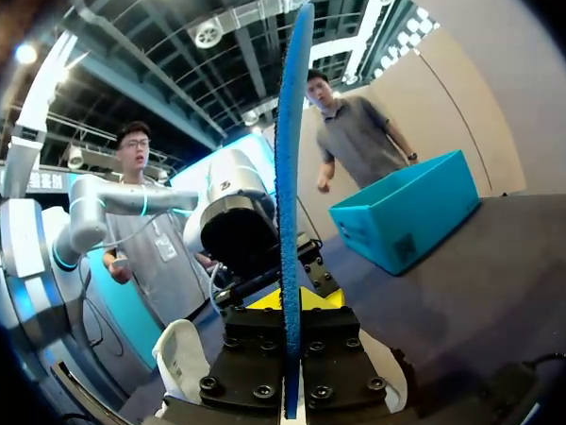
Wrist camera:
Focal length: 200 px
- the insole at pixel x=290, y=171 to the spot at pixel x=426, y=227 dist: 35.8 centimeters.
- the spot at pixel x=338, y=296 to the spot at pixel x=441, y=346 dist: 13.8 centimeters.
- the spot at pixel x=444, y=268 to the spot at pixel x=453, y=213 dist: 14.7 centimeters.
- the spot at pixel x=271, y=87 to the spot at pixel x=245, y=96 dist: 87.9 centimeters.
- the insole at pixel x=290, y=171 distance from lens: 6.8 centimeters.
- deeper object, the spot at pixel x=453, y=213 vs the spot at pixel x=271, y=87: The spot at pixel x=271, y=87.
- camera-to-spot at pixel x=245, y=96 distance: 556.9 centimeters.
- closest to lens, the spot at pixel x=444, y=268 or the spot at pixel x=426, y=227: The spot at pixel x=444, y=268.
